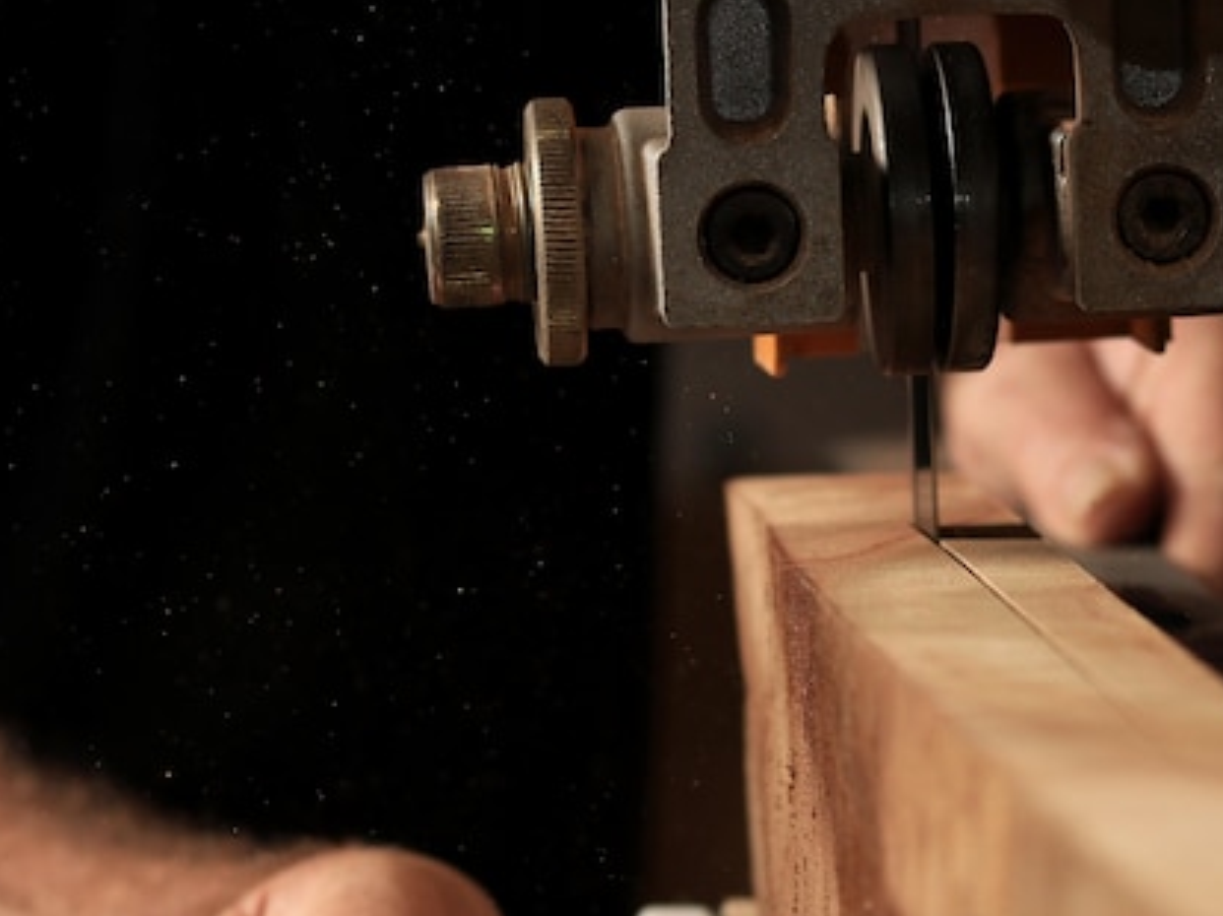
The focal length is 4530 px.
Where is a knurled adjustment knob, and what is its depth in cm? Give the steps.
Location: (556, 231)
Edge pixels: (545, 98), (565, 364)
Size in the image = √((565 − 545)² + (364 − 98)²) = 267 px
Real size ≈ 4.0 cm
Depth = focal length × real size / size in the image = 4530 × 4.0 / 267 = 67.9 cm
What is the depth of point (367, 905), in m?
0.770
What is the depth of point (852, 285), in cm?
69.0
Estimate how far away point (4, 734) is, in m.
0.831
